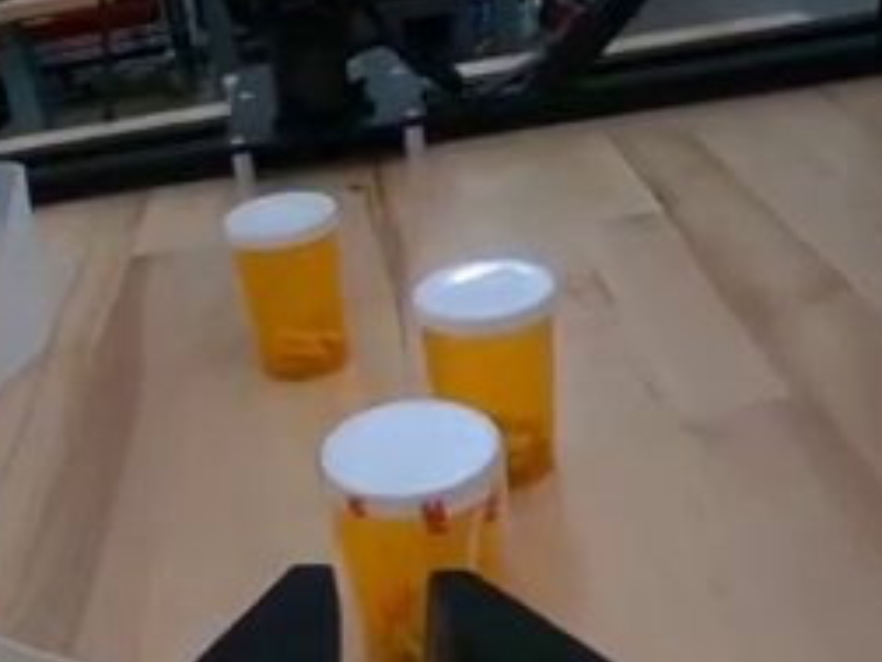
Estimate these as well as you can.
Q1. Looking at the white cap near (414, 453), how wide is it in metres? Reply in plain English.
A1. The white cap near (414, 453) has a width of 0.045 meters.

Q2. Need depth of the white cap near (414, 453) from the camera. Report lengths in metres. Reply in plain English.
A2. In camera coordinates, the white cap near (414, 453) has a depth of 0.286 meters.

